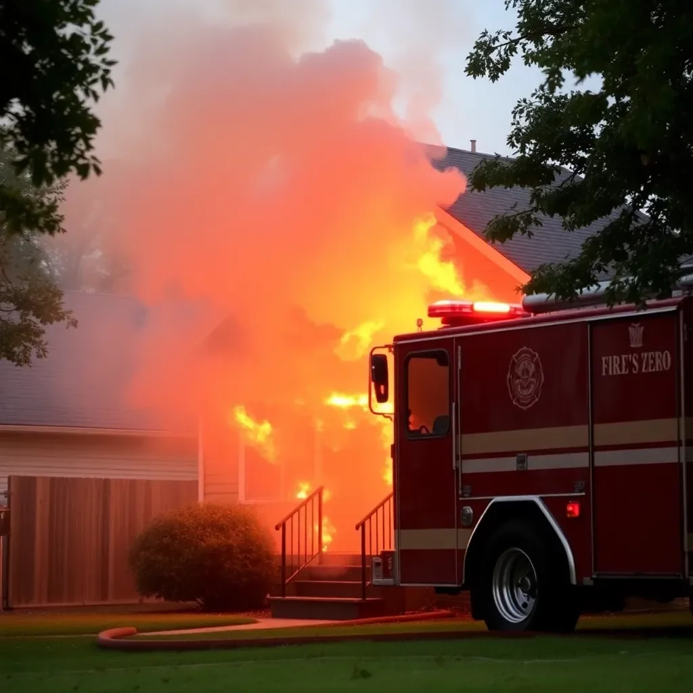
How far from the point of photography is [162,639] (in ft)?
45.1

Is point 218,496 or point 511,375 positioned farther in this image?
point 218,496

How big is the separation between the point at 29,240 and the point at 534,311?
1101 centimetres

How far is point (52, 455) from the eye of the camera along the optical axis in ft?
93.6

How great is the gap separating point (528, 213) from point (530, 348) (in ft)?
13.2

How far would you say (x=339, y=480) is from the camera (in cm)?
2216

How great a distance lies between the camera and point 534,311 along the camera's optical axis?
13.9 m

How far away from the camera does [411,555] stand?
14250 mm

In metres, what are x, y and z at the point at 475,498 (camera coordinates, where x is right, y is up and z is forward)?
(1.15, -1.36, 13.63)

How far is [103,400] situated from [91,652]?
17.2 m

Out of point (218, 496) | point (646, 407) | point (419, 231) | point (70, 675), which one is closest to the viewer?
point (70, 675)

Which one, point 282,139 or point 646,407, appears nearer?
point 646,407

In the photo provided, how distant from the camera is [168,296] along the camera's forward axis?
75.9 feet

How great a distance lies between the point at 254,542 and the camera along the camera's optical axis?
20.6m

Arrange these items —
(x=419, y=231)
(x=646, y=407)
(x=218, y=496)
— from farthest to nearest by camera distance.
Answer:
(x=218, y=496)
(x=419, y=231)
(x=646, y=407)

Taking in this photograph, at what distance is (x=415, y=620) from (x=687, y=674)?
27.4 feet

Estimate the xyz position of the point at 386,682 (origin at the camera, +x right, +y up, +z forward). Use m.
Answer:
(0.23, -1.94, 8.79)

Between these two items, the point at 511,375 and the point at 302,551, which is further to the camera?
the point at 302,551

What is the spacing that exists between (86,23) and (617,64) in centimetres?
524

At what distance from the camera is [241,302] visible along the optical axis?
71.6ft

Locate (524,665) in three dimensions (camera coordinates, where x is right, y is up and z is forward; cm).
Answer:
(115, -206, 984)

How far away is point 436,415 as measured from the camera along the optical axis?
46.5ft

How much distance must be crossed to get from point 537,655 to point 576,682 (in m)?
2.14
